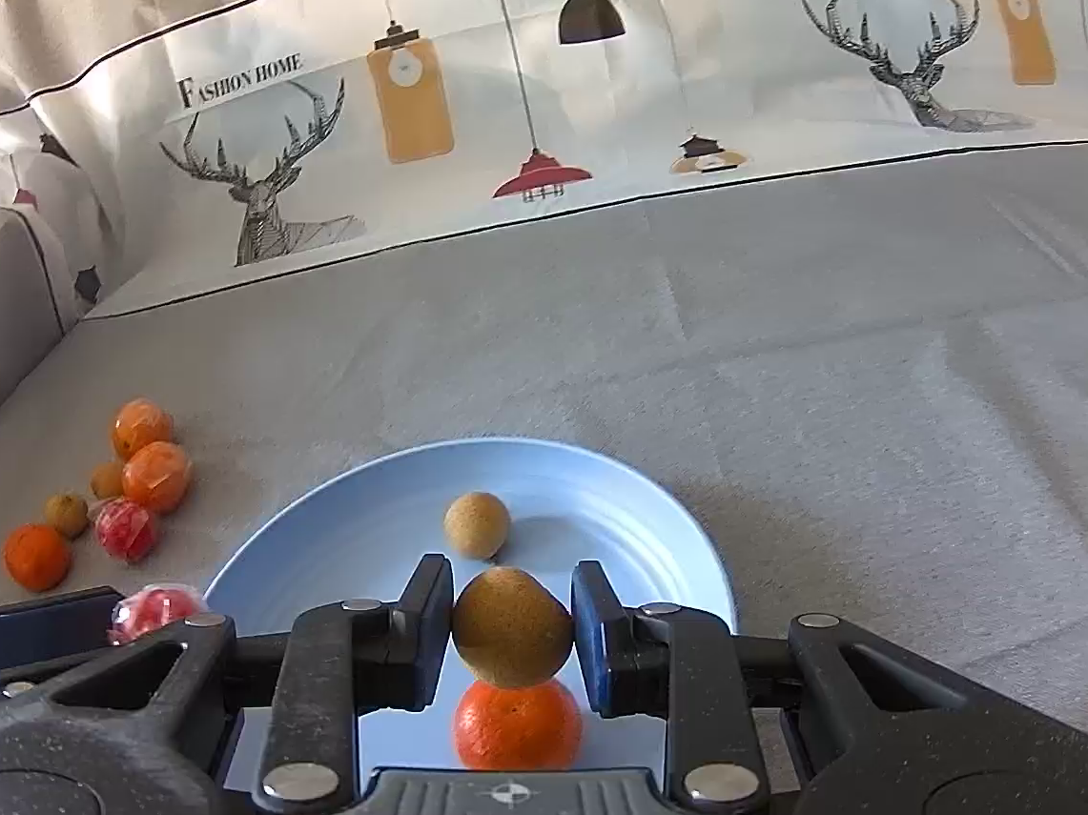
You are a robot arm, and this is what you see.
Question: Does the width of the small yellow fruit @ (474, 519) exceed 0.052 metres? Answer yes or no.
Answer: no

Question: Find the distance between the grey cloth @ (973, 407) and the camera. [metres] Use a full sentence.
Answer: In this image, the depth of the grey cloth @ (973, 407) is roughly 0.281 metres.

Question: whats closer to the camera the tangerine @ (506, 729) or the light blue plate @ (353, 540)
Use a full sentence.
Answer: The nearer to the camera, of the tangerine @ (506, 729) and the light blue plate @ (353, 540), is the tangerine.

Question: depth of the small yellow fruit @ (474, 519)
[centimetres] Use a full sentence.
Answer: In this image, the depth of the small yellow fruit @ (474, 519) is roughly 27.1 centimetres.

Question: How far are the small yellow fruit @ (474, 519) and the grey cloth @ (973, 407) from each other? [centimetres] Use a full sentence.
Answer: The segment joining the small yellow fruit @ (474, 519) and the grey cloth @ (973, 407) has a length of 23.1 centimetres.

